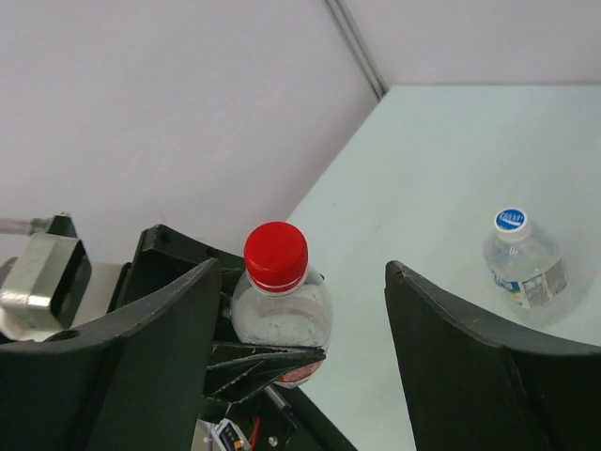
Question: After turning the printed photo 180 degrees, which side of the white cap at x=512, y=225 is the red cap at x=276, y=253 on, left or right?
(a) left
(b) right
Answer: (b) right

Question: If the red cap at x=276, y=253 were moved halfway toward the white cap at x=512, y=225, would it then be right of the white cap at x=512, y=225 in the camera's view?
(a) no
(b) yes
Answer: (a) no

